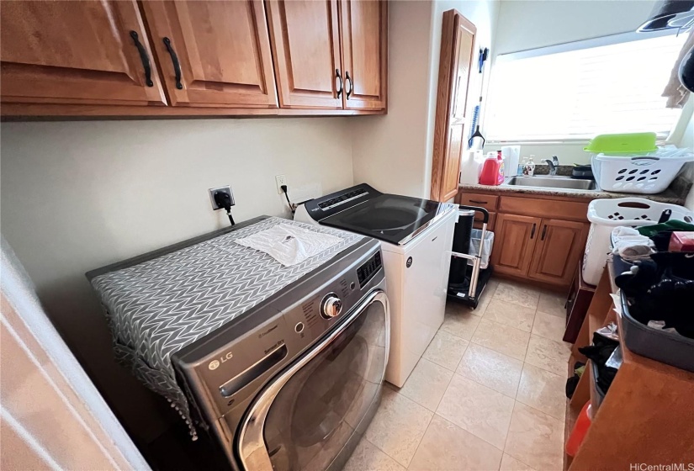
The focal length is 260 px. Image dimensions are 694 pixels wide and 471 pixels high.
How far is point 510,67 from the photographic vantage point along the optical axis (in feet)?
7.57

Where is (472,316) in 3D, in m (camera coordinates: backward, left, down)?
(-1.89, -0.91, 0.59)

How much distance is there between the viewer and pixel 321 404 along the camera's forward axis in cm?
84

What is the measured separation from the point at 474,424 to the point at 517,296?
3.91 feet

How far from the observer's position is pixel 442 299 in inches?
65.9

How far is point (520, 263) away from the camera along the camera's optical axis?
208cm

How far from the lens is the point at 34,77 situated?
0.55m

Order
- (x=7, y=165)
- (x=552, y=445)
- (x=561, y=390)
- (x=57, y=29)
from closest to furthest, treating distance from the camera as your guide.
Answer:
(x=57, y=29), (x=7, y=165), (x=552, y=445), (x=561, y=390)

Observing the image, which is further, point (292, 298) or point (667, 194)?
point (667, 194)

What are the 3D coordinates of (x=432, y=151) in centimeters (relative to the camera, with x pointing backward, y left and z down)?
(-160, -53, -52)

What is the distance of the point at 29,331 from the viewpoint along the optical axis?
0.96ft

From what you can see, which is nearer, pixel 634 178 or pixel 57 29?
pixel 57 29

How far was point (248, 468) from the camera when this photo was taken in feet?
2.02

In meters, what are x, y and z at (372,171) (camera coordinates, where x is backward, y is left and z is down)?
(-1.79, -0.17, -0.44)

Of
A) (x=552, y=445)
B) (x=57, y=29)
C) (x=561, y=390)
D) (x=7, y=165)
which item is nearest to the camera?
(x=57, y=29)

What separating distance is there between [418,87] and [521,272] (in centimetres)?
165

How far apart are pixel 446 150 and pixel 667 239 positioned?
1.04m

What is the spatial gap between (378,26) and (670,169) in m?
1.87

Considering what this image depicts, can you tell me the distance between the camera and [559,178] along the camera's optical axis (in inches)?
84.8

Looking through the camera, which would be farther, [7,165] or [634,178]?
[634,178]

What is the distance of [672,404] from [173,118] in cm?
176

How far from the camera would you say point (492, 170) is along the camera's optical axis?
2.00 metres

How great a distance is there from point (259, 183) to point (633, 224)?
73.7 inches
